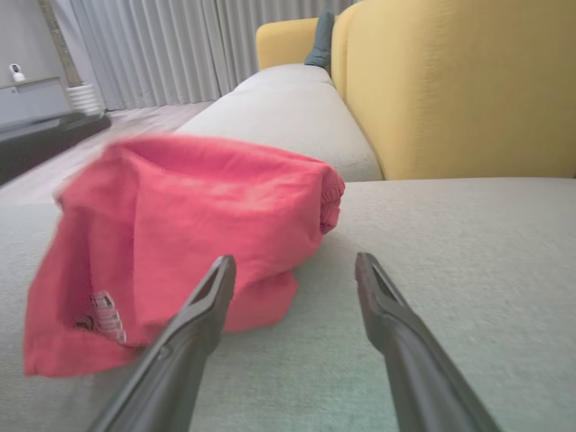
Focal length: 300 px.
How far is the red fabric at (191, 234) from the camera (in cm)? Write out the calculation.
Real size ≈ 19.1 cm
Opposite edges: (35, 276), (342, 194)
Size in the image = √((342 - 35)² + (276 - 194)²) = 318 px
Distance from the camera = focal length × real size / size in the image = 300 × 19.1 / 318 = 18.0 cm
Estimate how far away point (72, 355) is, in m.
0.15
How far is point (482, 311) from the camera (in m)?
0.19
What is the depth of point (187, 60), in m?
3.31
